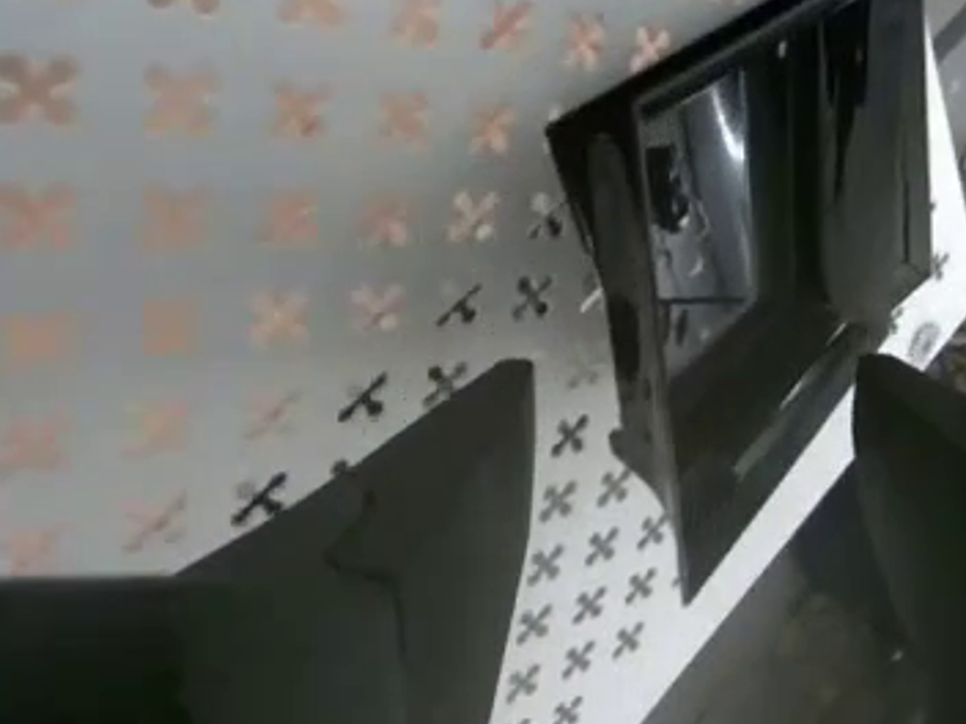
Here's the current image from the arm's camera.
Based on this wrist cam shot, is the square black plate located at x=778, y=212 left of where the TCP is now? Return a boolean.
false
